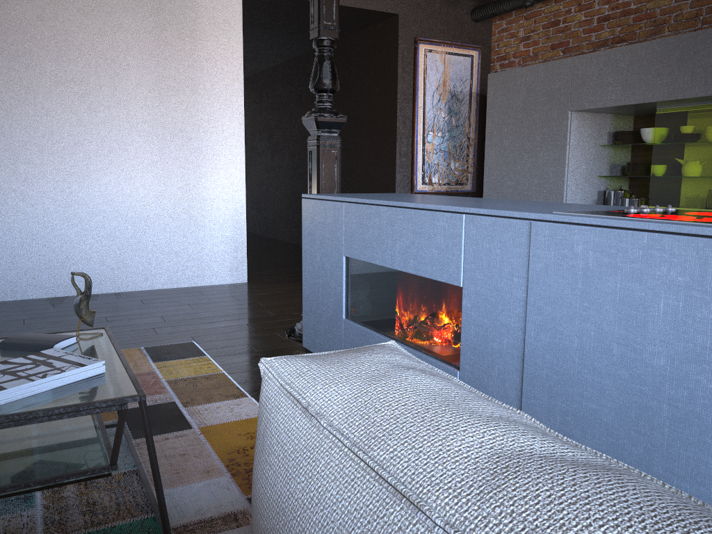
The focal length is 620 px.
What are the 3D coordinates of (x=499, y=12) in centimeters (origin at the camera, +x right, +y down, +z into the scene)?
(135, -242, 579)

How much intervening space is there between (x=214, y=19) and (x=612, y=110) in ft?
10.4

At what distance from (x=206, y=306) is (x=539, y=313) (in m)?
3.09

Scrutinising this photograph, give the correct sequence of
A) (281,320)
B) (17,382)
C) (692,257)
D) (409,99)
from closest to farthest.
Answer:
1. (692,257)
2. (17,382)
3. (281,320)
4. (409,99)

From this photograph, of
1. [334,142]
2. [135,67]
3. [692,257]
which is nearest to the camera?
[692,257]

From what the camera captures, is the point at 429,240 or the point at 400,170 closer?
the point at 429,240

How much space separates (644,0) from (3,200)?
501cm

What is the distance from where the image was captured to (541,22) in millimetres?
5660

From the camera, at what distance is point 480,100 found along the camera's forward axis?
20.7ft

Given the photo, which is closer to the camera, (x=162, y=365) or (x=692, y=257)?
(x=692, y=257)

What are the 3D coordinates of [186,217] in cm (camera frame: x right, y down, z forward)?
(-139, -44, 507)

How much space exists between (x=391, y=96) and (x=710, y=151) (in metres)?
2.91

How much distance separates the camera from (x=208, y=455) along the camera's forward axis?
2067mm

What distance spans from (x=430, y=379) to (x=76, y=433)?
133 cm

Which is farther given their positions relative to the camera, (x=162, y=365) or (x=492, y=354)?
(x=162, y=365)

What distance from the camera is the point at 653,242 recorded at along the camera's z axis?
4.72ft

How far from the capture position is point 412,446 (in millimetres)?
694

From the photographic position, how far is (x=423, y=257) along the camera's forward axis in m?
2.28

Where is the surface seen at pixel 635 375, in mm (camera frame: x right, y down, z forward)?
(683, 254, 1506)

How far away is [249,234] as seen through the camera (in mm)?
9554

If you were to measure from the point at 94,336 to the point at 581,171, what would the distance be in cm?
383

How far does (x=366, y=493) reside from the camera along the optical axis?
668 millimetres

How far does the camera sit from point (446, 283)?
2.20 metres
